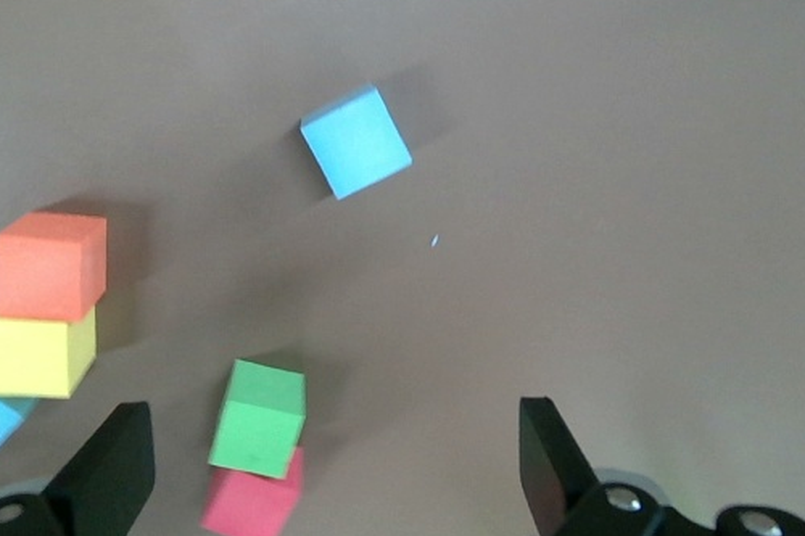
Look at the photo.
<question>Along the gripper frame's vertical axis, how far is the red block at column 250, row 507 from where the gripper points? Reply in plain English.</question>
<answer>Jog 0.240 m down.</answer>
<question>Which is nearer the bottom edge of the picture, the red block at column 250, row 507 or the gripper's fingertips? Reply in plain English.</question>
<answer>The red block at column 250, row 507 is closer to the bottom edge than the gripper's fingertips.</answer>
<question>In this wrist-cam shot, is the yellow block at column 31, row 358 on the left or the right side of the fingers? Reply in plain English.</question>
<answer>From what I can see, left.</answer>
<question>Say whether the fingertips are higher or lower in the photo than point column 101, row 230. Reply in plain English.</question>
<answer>The fingertips are lower in the photo.</answer>
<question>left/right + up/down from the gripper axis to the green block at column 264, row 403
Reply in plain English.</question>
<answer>In the gripper's own frame, pointing the fingers straight at the green block at column 264, row 403 calls for a shift of 0.074 m to the left and 0.148 m down.</answer>
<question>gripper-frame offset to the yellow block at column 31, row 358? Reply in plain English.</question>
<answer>In the end effector's own frame, reaching the yellow block at column 31, row 358 takes a move of 0.239 m to the left, 0.100 m down and 0.279 m forward.</answer>
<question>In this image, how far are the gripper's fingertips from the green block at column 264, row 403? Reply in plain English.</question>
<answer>Something like 0.351 m.</answer>
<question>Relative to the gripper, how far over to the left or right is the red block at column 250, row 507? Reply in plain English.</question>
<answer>Roughly 0.089 m to the left for the red block at column 250, row 507.</answer>
